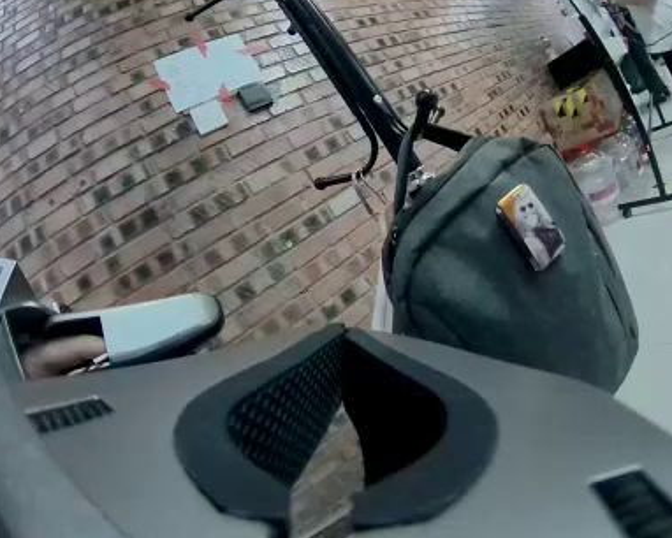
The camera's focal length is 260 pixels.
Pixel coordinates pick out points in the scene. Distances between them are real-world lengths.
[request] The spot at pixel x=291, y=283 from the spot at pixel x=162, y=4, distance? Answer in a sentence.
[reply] The real-world distance between the spot at pixel x=291, y=283 and the spot at pixel x=162, y=4 is approximately 41.0 in.
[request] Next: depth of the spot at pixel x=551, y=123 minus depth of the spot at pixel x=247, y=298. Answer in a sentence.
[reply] Compared with the spot at pixel x=247, y=298, the spot at pixel x=551, y=123 is farther from the lens by 16.6 in.
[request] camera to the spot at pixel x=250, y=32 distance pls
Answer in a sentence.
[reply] The estimated depth of the spot at pixel x=250, y=32 from the camera is 25.2 in.
